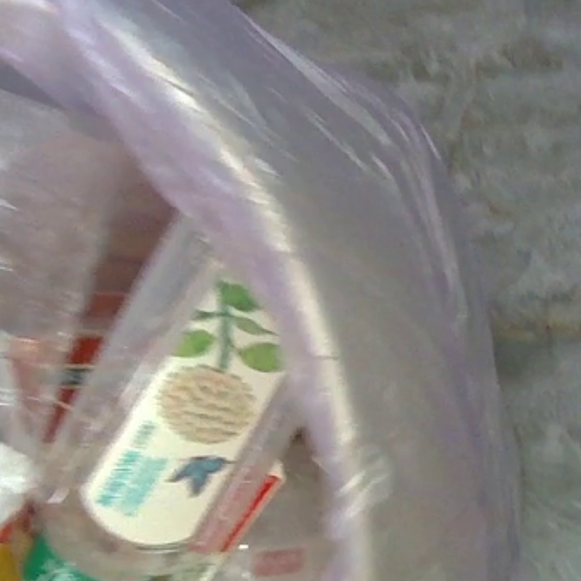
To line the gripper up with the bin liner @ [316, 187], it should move 0.6 centimetres left and 4.4 centimetres up.
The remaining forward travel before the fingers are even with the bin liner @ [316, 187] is 4.1 centimetres.
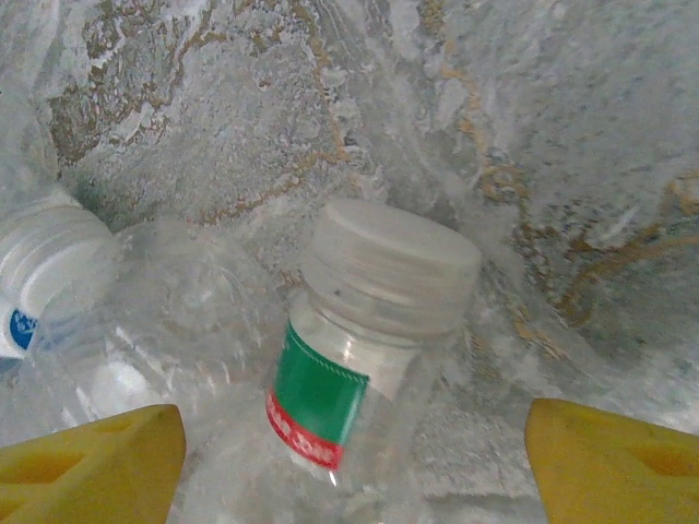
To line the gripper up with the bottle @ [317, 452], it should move 0.9 centimetres left and 1.0 centimetres down.
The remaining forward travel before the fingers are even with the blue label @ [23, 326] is 6.6 centimetres.
